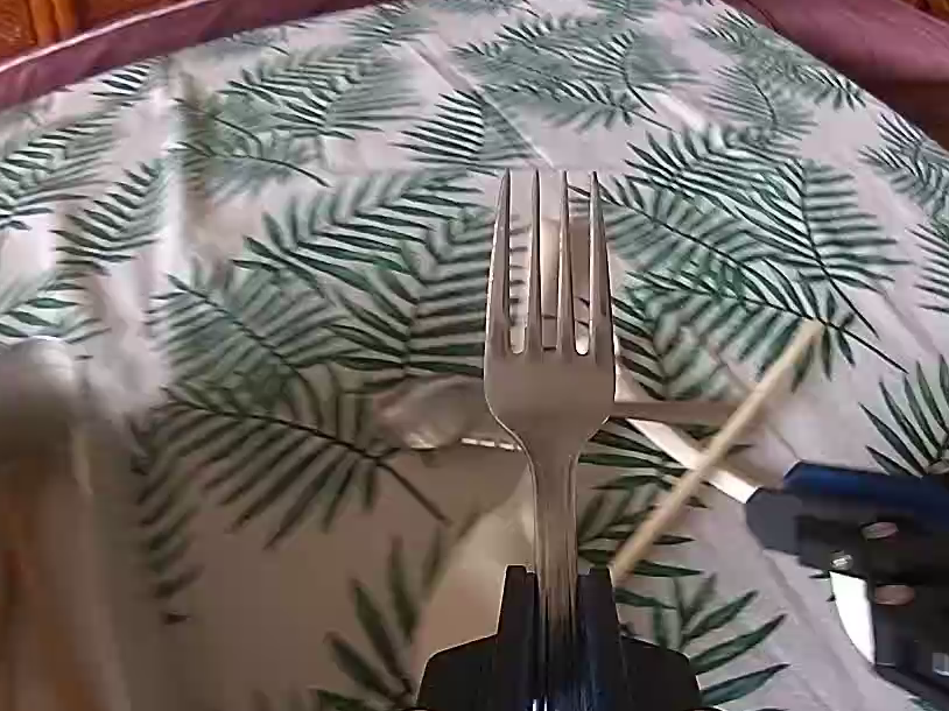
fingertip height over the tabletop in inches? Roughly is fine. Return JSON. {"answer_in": 3}
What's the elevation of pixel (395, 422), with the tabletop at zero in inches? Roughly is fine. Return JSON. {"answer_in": 0}
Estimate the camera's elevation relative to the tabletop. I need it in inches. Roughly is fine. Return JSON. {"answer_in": 8}
